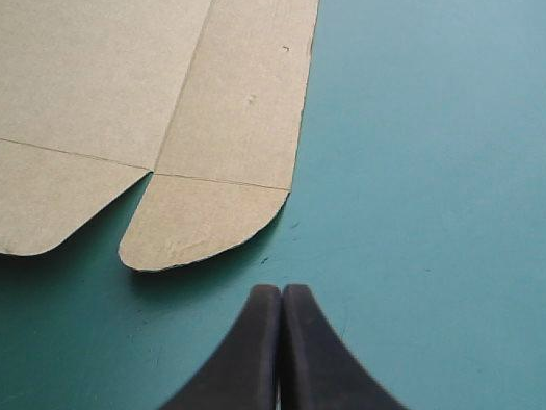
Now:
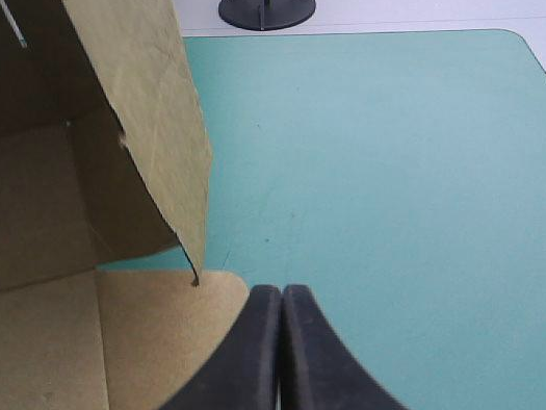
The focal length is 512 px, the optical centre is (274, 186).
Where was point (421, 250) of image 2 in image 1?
[432, 83]
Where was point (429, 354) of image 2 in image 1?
[432, 176]
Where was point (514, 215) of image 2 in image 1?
[531, 56]
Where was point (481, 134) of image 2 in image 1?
out of view
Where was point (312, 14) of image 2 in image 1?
out of view
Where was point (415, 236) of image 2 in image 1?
[427, 71]
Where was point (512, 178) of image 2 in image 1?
[533, 21]
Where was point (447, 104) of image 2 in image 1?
out of view
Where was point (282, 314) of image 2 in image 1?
on the gripper
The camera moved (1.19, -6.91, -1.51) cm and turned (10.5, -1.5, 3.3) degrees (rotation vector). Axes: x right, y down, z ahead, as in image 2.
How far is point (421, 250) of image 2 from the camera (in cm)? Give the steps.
In image 1: (432, 83)
Lens distortion: small
Without the rotation = (432, 83) rotated by (-10.5, 1.5, -3.3) degrees = (440, 169)
Disparity in y = 169 - 250 = -81 px
Pixels from centre = 169 - 186 = -17 px
Depth = (focal length · move down - pixels from centre · move ahead) / disparity = (512 · (-6.91) - (-17) · (-1.51)) / (-81) = (-3537.92 - 25.67) / (-81) = -3563.59 / (-81) = 44.0 cm
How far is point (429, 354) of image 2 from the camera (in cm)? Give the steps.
In image 1: (432, 176)
Lens distortion: small
Without the rotation = (432, 176) rotated by (-10.5, 1.5, -3.3) degrees = (451, 261)
Disparity in y = 261 - 354 = -93 px
Pixels from centre = 261 - 186 = 75 px
Depth = (focal length · move down - pixels from centre · move ahead) / disparity = (512 · (-6.91) - 75 · (-1.51)) / (-93) = (-3537.92 - (-113.25)) / (-93) = -3424.67 / (-93) = 36.8 cm
